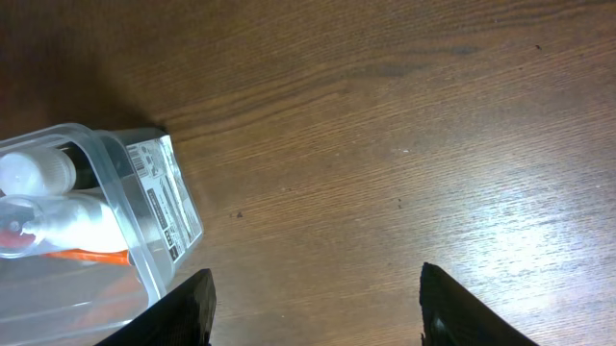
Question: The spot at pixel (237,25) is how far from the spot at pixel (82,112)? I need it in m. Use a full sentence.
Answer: As the crow flies, the spot at pixel (82,112) to the spot at pixel (237,25) is 0.162 m.

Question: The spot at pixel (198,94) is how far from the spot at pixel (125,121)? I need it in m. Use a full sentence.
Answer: As the crow flies, the spot at pixel (125,121) to the spot at pixel (198,94) is 0.073 m.

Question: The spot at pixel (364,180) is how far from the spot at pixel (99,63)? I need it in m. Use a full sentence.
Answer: As the crow flies, the spot at pixel (99,63) to the spot at pixel (364,180) is 0.247 m.

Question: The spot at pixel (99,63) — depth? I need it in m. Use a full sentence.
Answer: From the lens, the spot at pixel (99,63) is about 0.264 m away.

